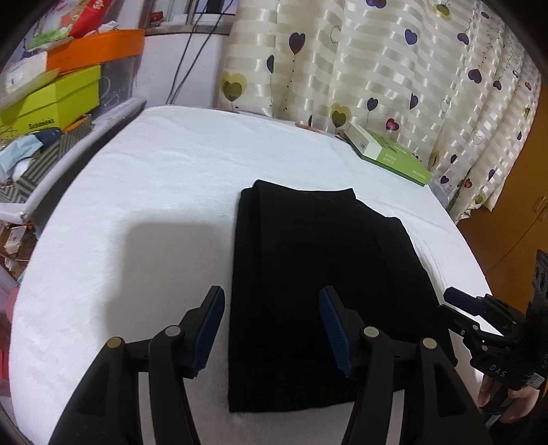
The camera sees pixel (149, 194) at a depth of 18.9 centimeters.
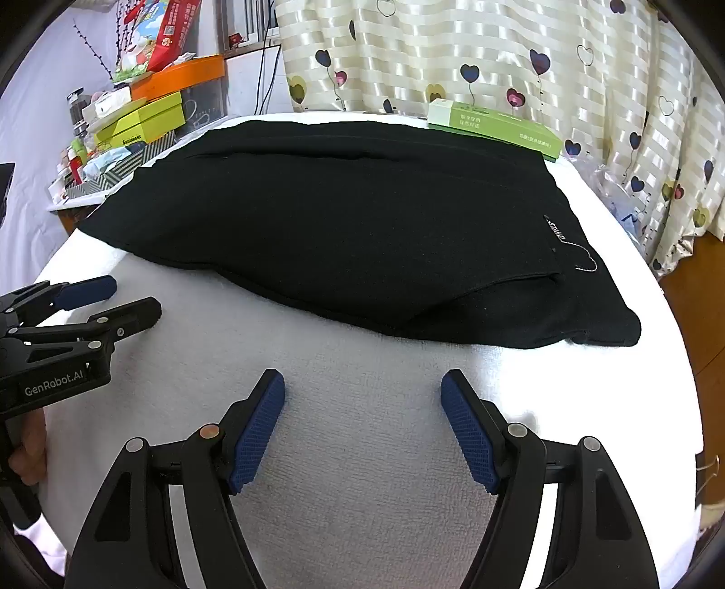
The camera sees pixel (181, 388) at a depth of 11.6 centimeters.
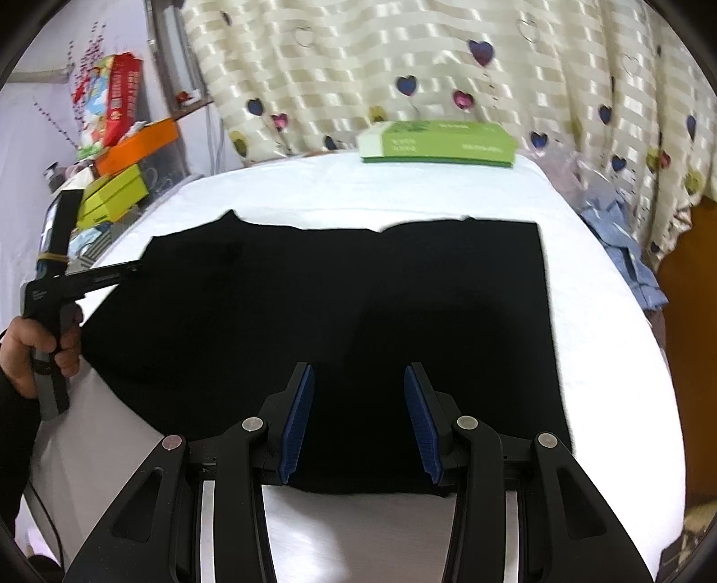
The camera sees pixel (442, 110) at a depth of 46.8 centimeters.
